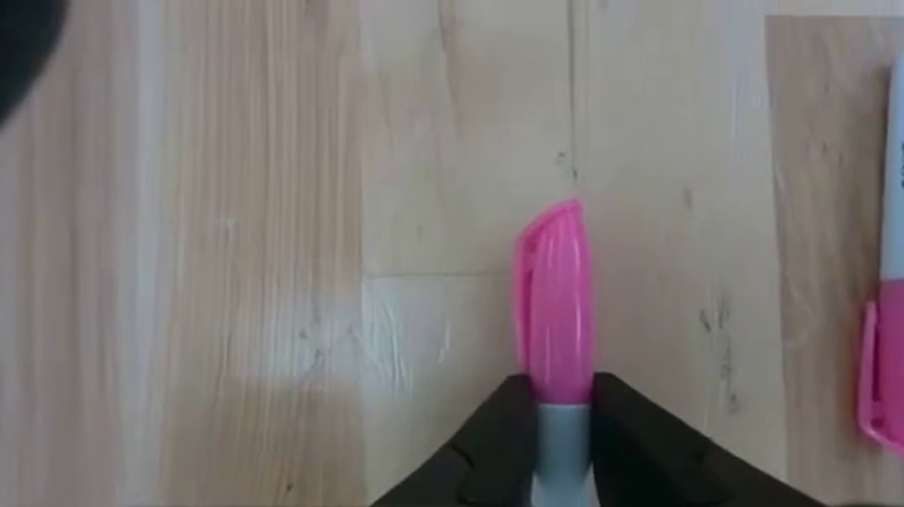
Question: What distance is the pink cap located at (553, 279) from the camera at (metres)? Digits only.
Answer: 0.097

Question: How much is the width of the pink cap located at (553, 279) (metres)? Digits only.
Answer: 0.014

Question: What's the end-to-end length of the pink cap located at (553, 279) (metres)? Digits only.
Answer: 0.036

